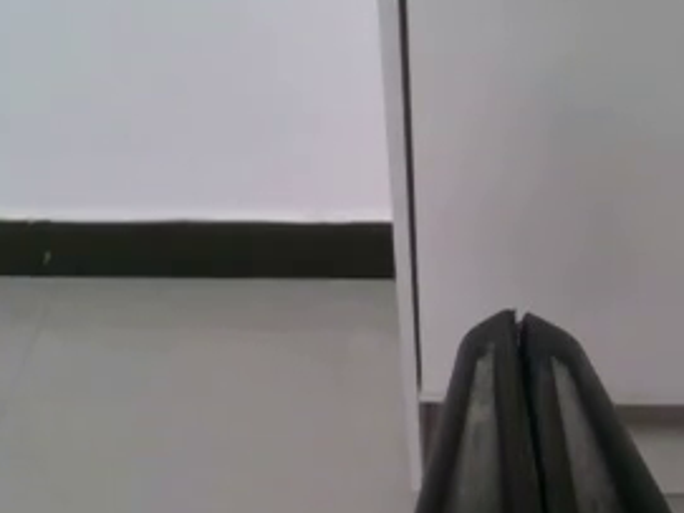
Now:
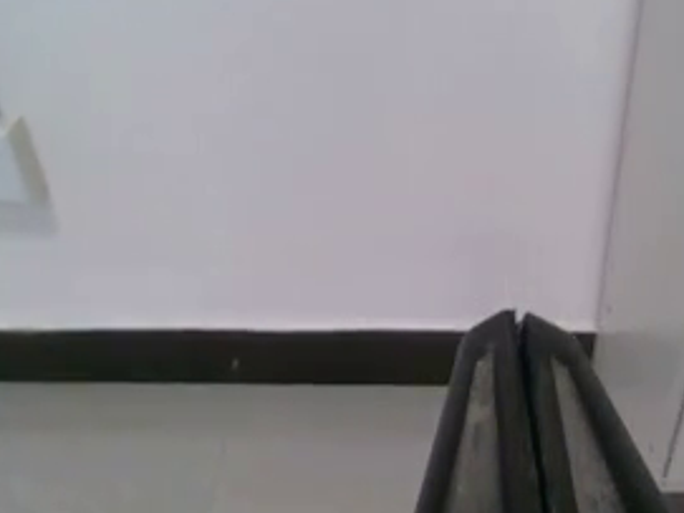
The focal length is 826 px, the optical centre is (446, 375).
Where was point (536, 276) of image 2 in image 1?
[340, 163]
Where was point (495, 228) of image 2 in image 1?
[286, 110]
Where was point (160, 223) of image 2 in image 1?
out of view
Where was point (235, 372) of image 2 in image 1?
[41, 265]
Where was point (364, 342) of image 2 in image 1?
[169, 233]
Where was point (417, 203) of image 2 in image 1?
[195, 82]
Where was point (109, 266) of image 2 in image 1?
out of view
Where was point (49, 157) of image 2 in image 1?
out of view
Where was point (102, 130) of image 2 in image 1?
out of view
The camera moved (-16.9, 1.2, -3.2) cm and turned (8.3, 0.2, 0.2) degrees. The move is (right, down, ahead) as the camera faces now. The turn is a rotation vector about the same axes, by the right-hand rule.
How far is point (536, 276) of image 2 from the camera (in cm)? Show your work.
Same point in image 1: (340, 163)
Lens distortion: small
Corrected for the turn = (340, 163) rotated by (-8.3, -0.2, -0.2) degrees = (339, 287)
Disparity in x = 339 − 536 = -197 px
Pixels from centre = 339 − 446 = -107 px
Depth = (focal length × move right − pixels from centre × move ahead) ÷ disparity = (826 × (-16.9) − (-107) × (-3.2)) ÷ (-197) = (-13959.4 − 342.4) ÷ (-197) = -14301.8 ÷ (-197) = 72.6 cm
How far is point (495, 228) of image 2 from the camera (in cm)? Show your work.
Same point in image 1: (286, 110)
Lens distortion: small
Corrected for the turn = (286, 110) rotated by (-8.3, -0.2, -0.2) degrees = (288, 237)
Disparity in x = 288 − 495 = -207 px
Pixels from centre = 288 − 446 = -158 px
Depth = (focal length × move right − pixels from centre × move ahead) ÷ disparity = (826 × (-16.9) − (-158) × (-3.2)) ÷ (-207) = (-13959.4 − 505.6) ÷ (-207) = -14465 ÷ (-207) = 69.9 cm
